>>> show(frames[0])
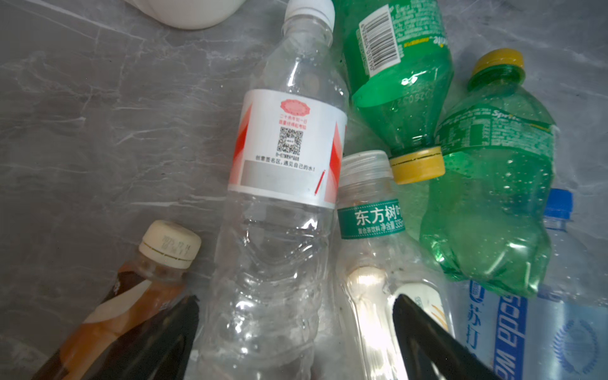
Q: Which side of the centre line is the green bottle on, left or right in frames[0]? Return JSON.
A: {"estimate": "right"}
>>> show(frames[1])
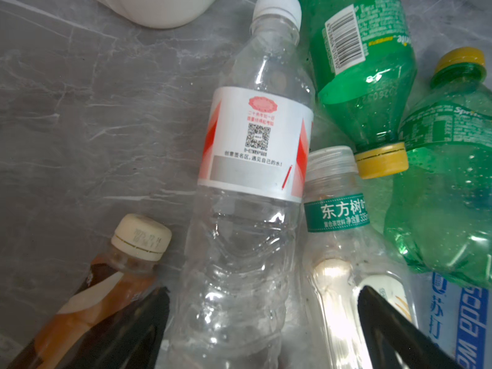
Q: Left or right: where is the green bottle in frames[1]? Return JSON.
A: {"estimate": "right"}
